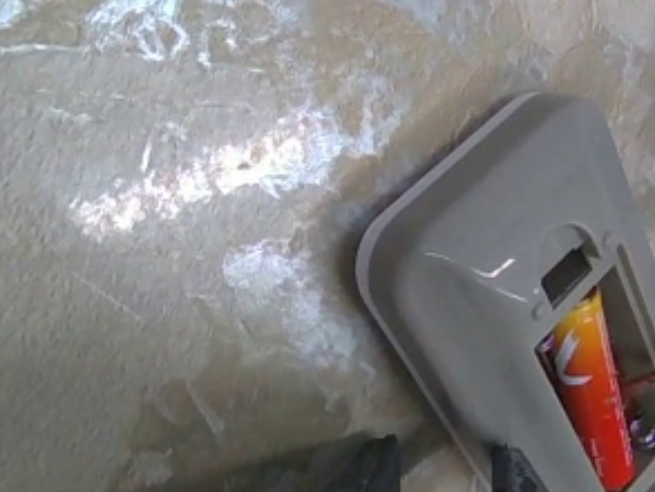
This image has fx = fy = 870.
how far between the spot at (x=432, y=390) and the spot at (x=530, y=124)
Use millimeters. A rough figure will do.
Answer:
45 mm
how far between the spot at (x=486, y=320) and the spot at (x=524, y=108)
Use millimeters. A rough figure will do.
Answer:
36 mm
how far between the spot at (x=112, y=121) and the spot at (x=307, y=21)
Use millimeters. A rough figure will do.
Answer:
30 mm
